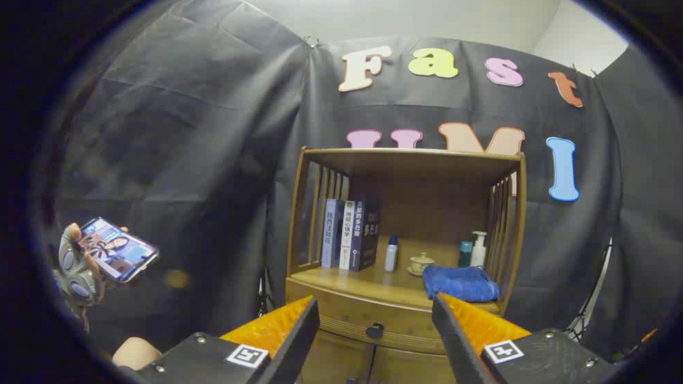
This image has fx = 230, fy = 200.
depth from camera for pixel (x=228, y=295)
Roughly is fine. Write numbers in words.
Sixty-eight centimetres.

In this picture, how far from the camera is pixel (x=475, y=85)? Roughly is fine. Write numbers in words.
Seventy-five centimetres.

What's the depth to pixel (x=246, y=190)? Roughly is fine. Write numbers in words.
Eighty centimetres.

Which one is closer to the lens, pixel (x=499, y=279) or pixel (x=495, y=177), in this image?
Pixel (x=499, y=279).

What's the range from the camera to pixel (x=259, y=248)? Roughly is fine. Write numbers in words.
Eighty-three centimetres.

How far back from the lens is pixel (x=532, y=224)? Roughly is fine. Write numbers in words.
Sixty centimetres.

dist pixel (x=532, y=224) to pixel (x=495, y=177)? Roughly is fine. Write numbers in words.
Thirty-one centimetres.

